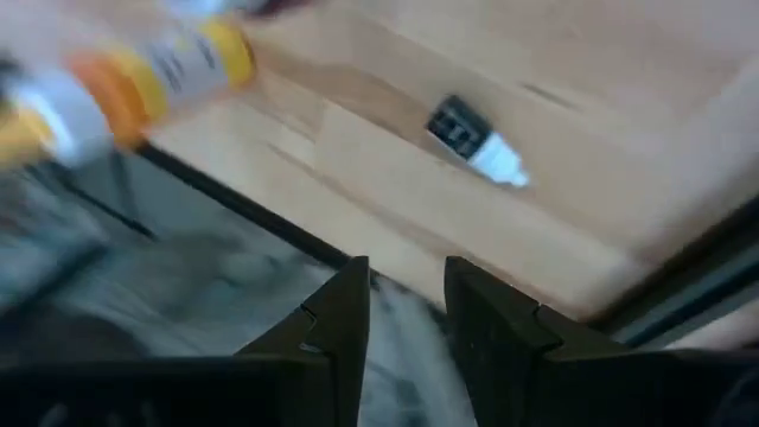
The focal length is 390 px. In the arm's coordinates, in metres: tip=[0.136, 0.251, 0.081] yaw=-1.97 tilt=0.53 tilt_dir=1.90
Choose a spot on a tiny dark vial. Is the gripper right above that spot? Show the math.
Tiny dark vial: at (472, 140)
Where the gripper would land: (472, 153)
Offset right in the picture ≈ -0.001 m
Offset up in the picture ≈ 0.005 m
Picture right, in the arm's axes = (cos(yaw), sin(yaw)) = (cos(-1.97), sin(-1.97)) = (-0.389, -0.921)
Picture up, in the arm's axes = (-sin(yaw), cos(yaw)) = (0.921, -0.389)
Move = offset right * picture right + offset up * picture up = -0.001 * (-0.389, -0.921) + 0.005 * (0.921, -0.389) = (0.005, -0.001) m
Target = tip + move = (0.136, 0.251) + (0.005, -0.001) = (0.141, 0.250) m
Distance to move = sqrt(0.005^2 + (-0.001)^2) = 0.005 m
Lined up (within 0.02 m)? 0.005 < 0.02, so yes
